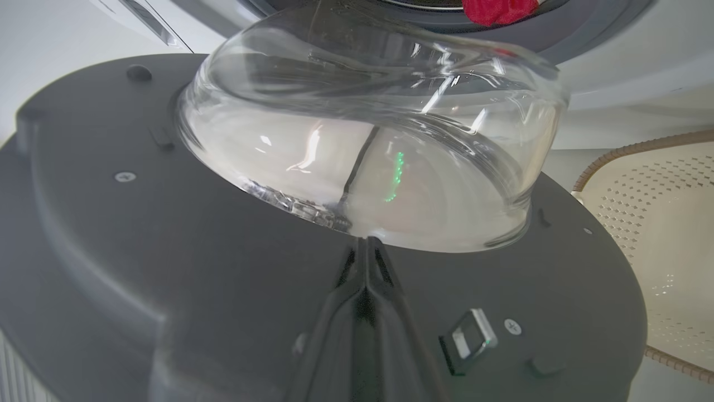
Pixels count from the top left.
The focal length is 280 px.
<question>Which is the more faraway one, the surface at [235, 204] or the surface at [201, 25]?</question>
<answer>Checking the surface at [235, 204] against the surface at [201, 25], the farther from the camera turns out to be the surface at [201, 25].</answer>
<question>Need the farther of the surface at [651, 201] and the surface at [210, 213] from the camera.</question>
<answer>For the surface at [651, 201] versus the surface at [210, 213], the deeper object is the surface at [651, 201].</answer>
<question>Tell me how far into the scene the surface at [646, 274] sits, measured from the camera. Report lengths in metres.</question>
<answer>Seen from the camera, the surface at [646, 274] lies at a depth of 0.356 m.</answer>
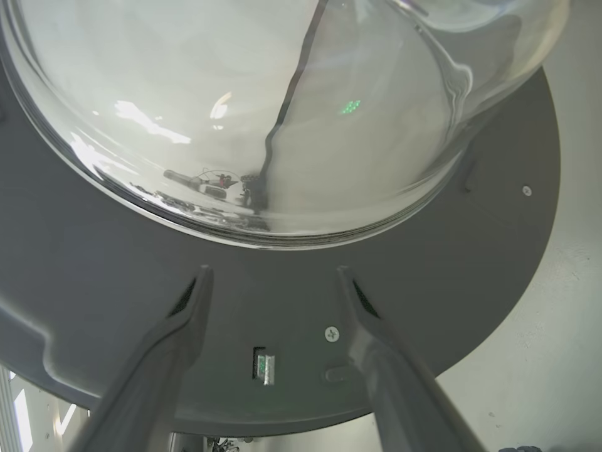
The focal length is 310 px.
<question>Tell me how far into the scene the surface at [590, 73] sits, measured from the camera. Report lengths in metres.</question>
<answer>Seen from the camera, the surface at [590, 73] lies at a depth of 0.471 m.</answer>
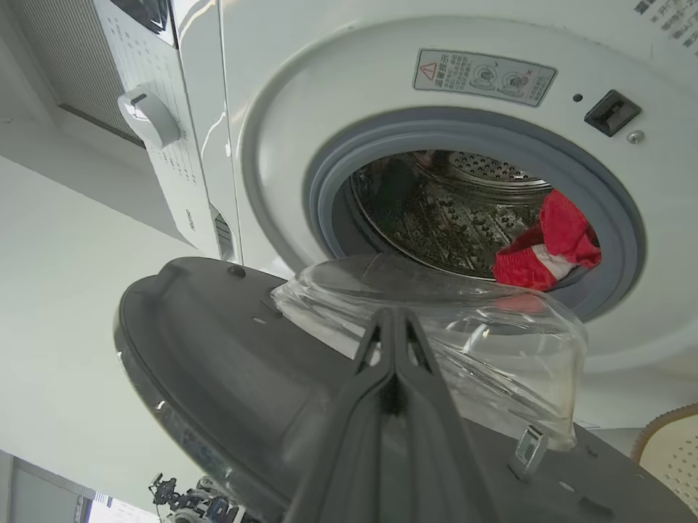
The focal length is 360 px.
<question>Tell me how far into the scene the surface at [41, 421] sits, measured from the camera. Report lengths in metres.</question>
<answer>Seen from the camera, the surface at [41, 421] lies at a depth of 1.360 m.</answer>
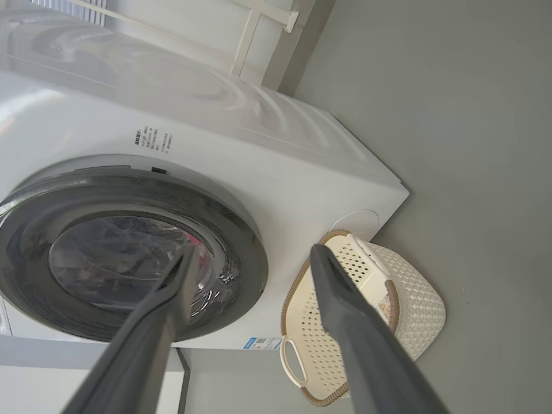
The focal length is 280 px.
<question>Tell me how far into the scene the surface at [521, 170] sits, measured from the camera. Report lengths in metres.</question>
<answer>Seen from the camera, the surface at [521, 170] lies at a depth of 0.417 m.</answer>
